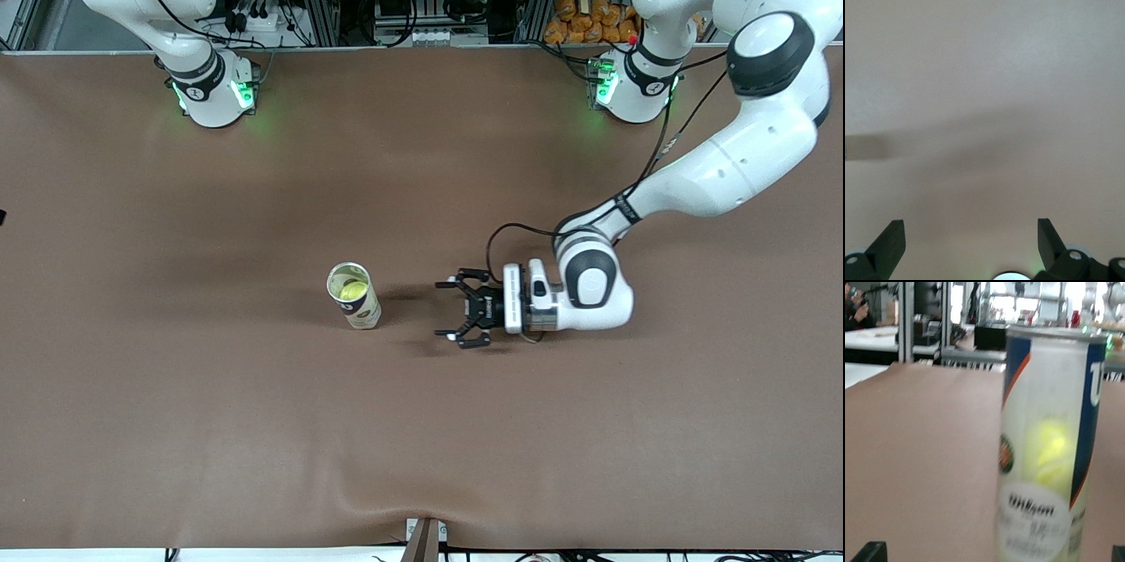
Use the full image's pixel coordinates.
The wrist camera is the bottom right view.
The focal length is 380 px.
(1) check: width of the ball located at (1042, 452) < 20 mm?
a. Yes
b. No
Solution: b. No
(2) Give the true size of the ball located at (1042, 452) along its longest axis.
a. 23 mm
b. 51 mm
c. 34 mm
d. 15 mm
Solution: b. 51 mm
